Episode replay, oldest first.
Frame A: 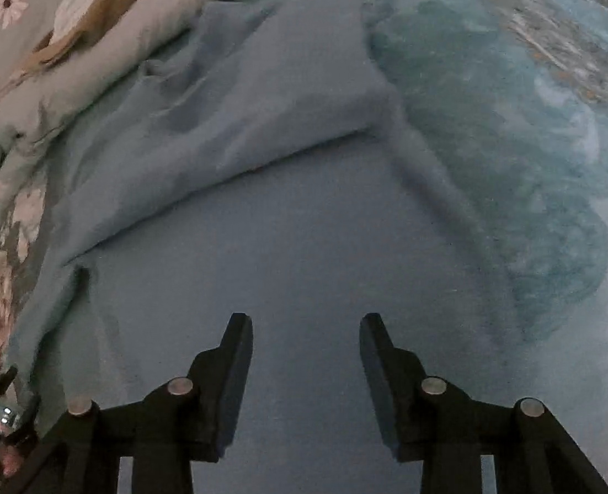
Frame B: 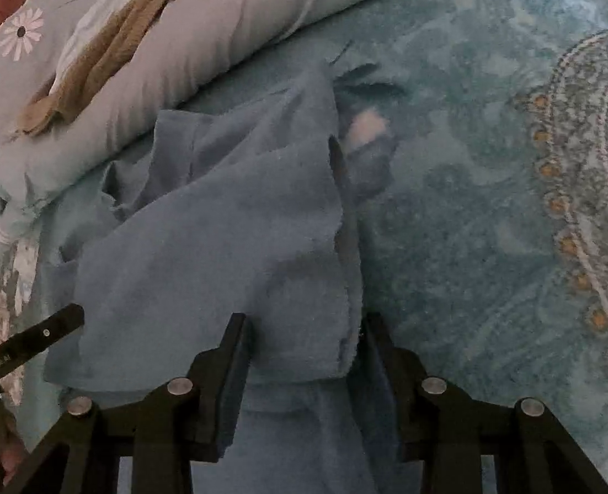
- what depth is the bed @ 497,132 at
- About 10.4 cm.
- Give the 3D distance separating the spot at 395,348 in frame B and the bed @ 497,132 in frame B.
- Approximately 8.5 cm.
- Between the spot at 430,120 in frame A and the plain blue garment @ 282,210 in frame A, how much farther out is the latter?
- Roughly 3.3 cm.
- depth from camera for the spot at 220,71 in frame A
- Roughly 21.8 cm from the viewpoint.
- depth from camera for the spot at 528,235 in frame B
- The camera is 9.1 cm from the spot at 528,235 in frame B.
